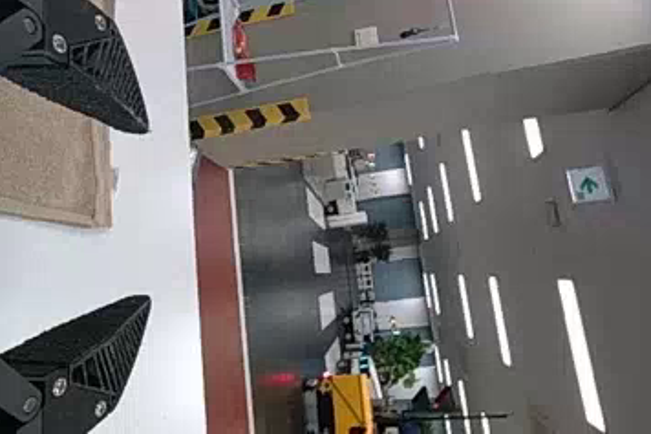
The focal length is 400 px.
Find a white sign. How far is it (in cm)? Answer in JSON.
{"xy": [587, 180], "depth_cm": 267.3}
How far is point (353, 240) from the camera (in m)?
13.212
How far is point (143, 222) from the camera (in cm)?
47.3
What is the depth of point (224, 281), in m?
2.776
